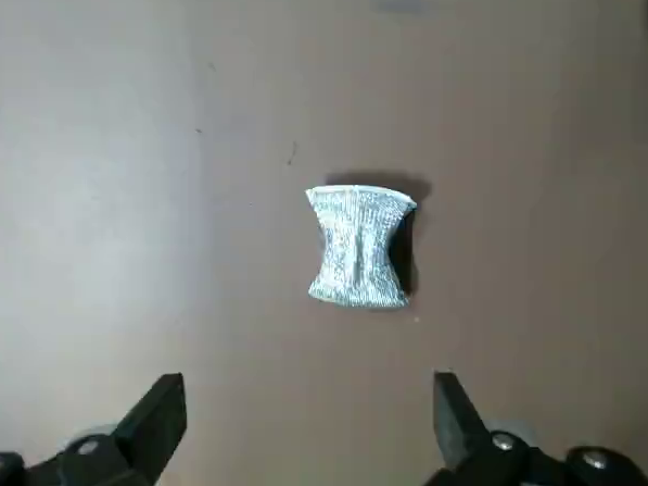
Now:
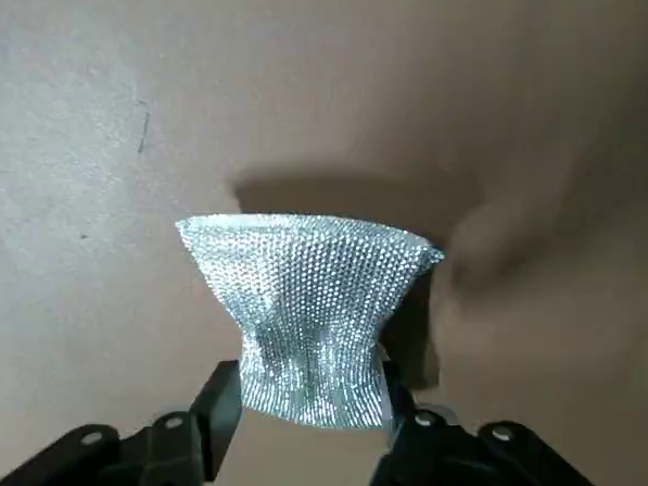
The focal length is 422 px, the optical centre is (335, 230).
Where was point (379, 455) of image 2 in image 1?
[387, 345]
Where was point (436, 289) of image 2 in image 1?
[415, 234]
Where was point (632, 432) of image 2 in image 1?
[520, 318]
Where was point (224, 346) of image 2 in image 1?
[309, 268]
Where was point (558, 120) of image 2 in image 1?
[458, 152]
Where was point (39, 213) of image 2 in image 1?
[234, 194]
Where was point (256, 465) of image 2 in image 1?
[314, 359]
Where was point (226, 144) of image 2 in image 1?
[326, 161]
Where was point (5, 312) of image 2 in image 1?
[197, 250]
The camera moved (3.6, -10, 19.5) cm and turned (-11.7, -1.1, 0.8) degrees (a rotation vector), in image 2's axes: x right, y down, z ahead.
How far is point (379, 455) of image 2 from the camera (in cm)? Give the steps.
Match in image 1: (387, 345)
Lens distortion: small
Without the rotation = (387, 345) rotated by (11.7, 1.1, -0.8) degrees = (394, 256)
Parallax in y = 256 − 455 = -199 px
Pixels from centre = 256 − 230 = 26 px
Depth = (focal length × move down − pixels from centre × move ahead) / parallax = (422 × (-10) − 26 × 19.5) / (-199) = (-4220 − 507) / (-199) = -4727 / (-199) = 23.8 cm
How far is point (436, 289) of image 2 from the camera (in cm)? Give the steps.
Match in image 1: (415, 234)
Lens distortion: small
Without the rotation = (415, 234) rotated by (11.7, 1.1, -0.8) degrees = (425, 145)
Parallax in y = 145 − 289 = -144 px
Pixels from centre = 145 − 230 = -85 px
Depth = (focal length × move down − pixels from centre × move ahead) / parallax = (422 × (-10) − (-85) × 19.5) / (-144) = (-4220 − (-1657.5)) / (-144) = -2562.5 / (-144) = 17.8 cm
